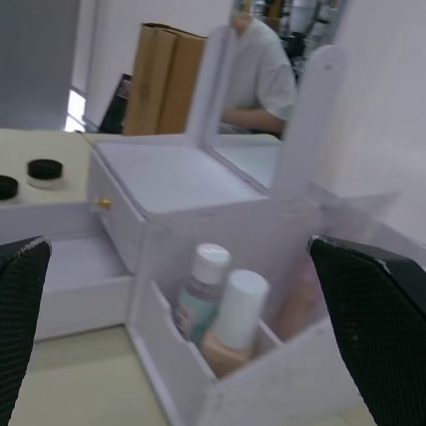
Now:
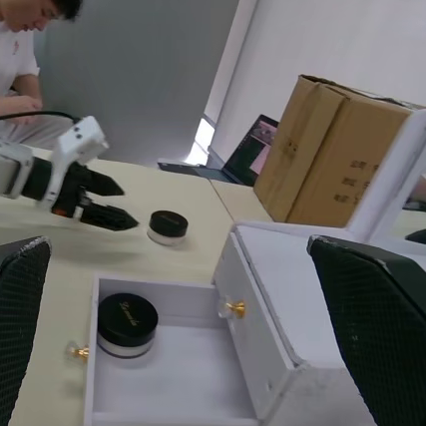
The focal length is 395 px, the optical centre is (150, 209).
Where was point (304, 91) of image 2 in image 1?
[147, 37]
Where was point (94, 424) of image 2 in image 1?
out of view
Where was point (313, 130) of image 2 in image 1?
[158, 69]
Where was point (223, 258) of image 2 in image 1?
[90, 173]
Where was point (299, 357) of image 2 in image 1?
[147, 211]
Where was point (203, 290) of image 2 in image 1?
[78, 205]
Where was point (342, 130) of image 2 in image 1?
[180, 65]
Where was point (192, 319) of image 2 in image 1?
[76, 233]
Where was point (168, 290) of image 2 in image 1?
[49, 211]
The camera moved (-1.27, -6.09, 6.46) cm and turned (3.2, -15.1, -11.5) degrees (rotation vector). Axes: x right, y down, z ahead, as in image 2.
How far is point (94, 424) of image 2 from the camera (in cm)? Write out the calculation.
In image 1: out of view, so can't triangulate
Depth by eye ≈ 24.0 cm
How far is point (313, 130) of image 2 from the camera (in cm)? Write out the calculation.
In image 1: (158, 69)
Lens distortion: small
Without the rotation = (158, 69) rotated by (-3.2, 15.1, 11.5) degrees = (290, 102)
Shift in y = 102 - 130 = -28 px
Pixels from centre = 102 - 209 = -107 px
Depth = (focal length · move down - pixels from centre · move ahead) / shift = (395 · (-6.09) - (-107) · 6.46) / (-28) = (-2405.55 - (-691.22)) / (-28) = -1714.33 / (-28) = 61.2 cm
